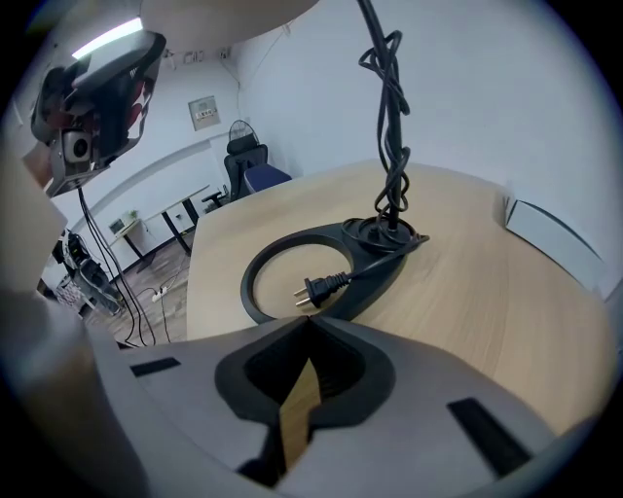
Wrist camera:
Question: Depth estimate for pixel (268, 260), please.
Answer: 19.8 centimeters

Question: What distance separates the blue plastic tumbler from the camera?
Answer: I can't find the blue plastic tumbler in this picture.

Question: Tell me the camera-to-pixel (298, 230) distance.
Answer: 25.5 centimeters

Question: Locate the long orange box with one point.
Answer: I can't find the long orange box in this picture.

